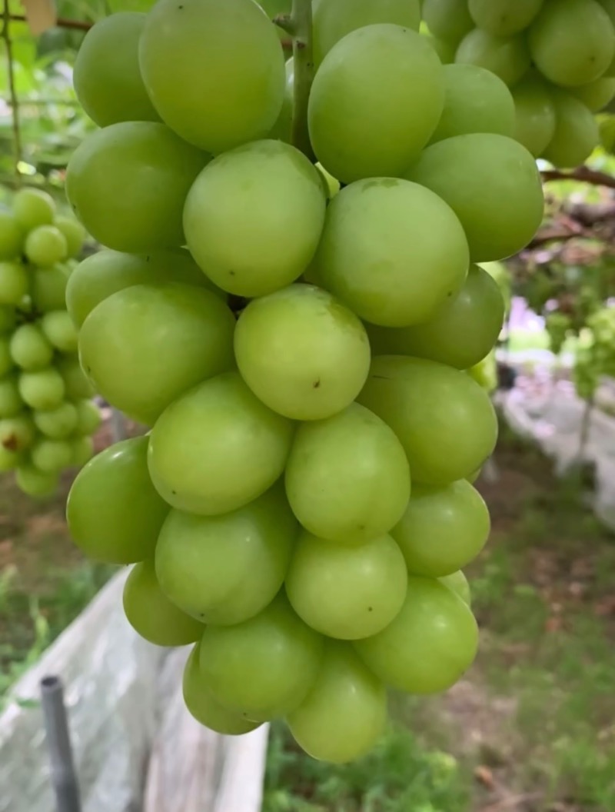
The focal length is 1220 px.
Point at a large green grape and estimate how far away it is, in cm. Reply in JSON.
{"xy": [374, 102], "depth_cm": 22.2}
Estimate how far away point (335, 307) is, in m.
0.218
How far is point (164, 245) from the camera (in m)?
0.243
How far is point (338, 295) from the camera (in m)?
0.224
